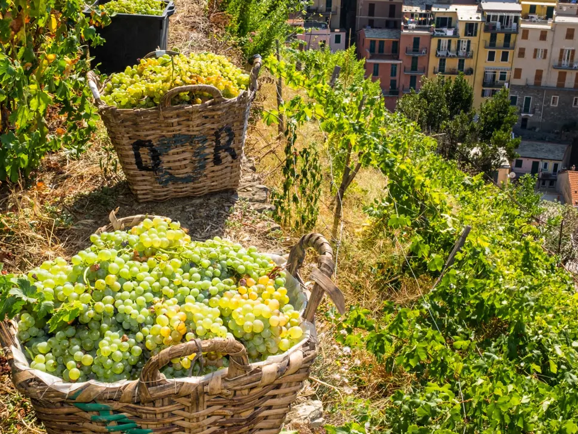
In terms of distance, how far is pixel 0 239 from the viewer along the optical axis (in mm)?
2869

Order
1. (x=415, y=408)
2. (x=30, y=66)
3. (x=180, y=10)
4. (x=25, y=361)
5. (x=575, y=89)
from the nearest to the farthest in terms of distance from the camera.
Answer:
(x=25, y=361), (x=415, y=408), (x=30, y=66), (x=180, y=10), (x=575, y=89)

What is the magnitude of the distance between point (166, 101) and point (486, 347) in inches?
67.5

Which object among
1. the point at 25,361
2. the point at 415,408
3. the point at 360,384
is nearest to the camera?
the point at 25,361

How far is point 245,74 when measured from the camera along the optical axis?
352 cm

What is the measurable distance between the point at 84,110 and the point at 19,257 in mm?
1037

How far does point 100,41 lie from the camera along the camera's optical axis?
3.88 metres

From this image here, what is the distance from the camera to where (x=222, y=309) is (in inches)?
69.3

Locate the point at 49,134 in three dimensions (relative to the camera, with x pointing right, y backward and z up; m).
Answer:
(-1.37, -3.86, 0.47)

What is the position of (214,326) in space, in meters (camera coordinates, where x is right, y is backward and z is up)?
(-0.18, -1.63, -0.26)

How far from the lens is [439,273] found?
11.5 feet

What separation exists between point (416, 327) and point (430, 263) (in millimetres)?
388

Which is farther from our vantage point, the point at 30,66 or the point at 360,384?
the point at 30,66

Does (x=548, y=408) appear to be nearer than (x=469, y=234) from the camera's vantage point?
Yes

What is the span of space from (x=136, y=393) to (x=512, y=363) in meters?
1.76

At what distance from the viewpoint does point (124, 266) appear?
5.75ft

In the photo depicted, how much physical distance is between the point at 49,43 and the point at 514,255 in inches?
106

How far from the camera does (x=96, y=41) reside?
3857 millimetres

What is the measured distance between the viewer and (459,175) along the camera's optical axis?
532 centimetres

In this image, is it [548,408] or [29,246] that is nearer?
[548,408]

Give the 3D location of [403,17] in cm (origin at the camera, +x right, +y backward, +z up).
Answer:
(482, -2938, 843)

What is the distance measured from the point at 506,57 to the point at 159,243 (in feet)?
94.6

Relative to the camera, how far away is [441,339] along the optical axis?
2.48 metres
